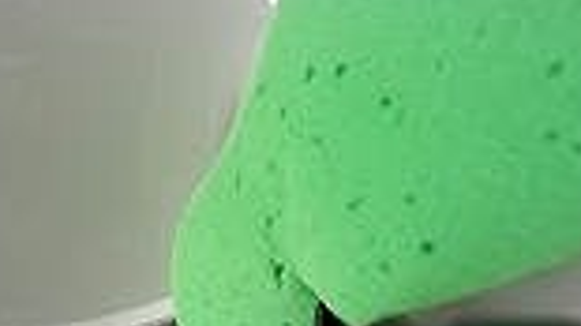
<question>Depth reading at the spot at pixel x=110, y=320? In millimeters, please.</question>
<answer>around 267 mm</answer>
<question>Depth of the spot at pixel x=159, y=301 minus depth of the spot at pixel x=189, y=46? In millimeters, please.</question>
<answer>around 38 mm</answer>
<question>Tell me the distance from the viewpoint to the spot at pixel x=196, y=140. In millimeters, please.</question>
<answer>around 262 mm</answer>
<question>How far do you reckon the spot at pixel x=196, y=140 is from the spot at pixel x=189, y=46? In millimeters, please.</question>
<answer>around 71 mm</answer>
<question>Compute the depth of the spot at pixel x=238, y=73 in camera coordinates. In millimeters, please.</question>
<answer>around 267 mm</answer>
